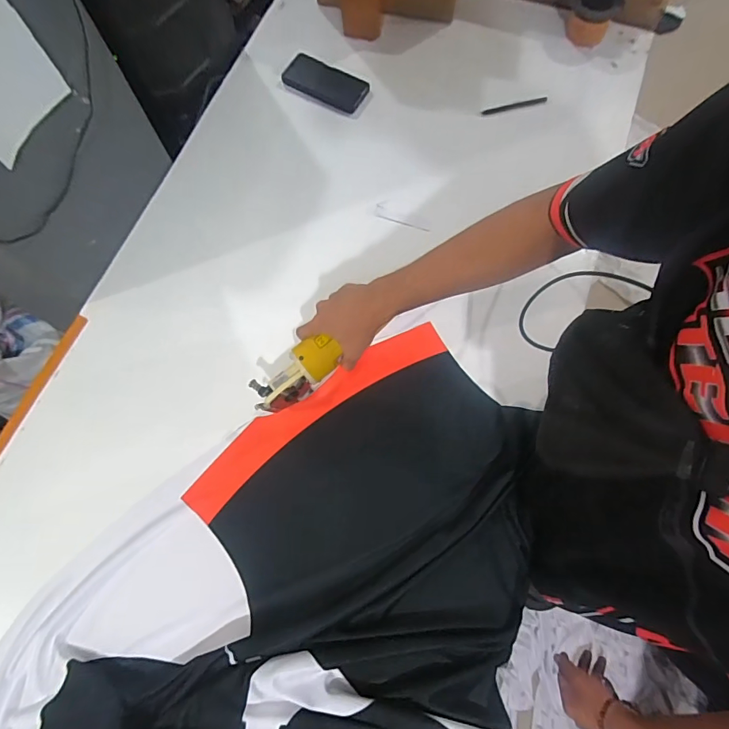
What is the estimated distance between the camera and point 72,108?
0.644 m

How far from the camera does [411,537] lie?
0.589 meters

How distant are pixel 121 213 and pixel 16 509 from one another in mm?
492

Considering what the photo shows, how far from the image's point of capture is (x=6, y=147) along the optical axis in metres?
0.567

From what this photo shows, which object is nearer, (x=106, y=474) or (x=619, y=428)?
(x=619, y=428)

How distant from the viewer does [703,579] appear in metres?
0.238

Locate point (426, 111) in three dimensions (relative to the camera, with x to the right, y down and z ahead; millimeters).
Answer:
(127, -499, 891)

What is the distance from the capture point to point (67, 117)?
2.105 ft

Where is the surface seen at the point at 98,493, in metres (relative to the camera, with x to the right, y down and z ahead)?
(-0.382, 0.189, 0.623)

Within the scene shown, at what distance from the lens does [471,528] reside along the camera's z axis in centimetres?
58.1

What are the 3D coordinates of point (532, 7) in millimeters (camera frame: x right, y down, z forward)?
(357, -745, 947)

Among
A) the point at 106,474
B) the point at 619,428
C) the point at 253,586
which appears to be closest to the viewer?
the point at 619,428

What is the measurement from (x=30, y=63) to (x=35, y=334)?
1061 mm

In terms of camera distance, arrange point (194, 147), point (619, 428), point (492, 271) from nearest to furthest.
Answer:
point (619, 428) → point (492, 271) → point (194, 147)

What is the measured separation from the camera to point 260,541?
1.983ft

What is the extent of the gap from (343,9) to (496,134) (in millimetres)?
405

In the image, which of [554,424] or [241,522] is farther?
[241,522]

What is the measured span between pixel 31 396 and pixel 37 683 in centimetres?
40.5

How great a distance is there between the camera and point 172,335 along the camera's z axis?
72.1 cm

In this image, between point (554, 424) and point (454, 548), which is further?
point (454, 548)

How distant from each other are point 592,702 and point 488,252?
0.589 metres

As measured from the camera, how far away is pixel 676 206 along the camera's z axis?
1.014ft

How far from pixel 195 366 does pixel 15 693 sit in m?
0.475
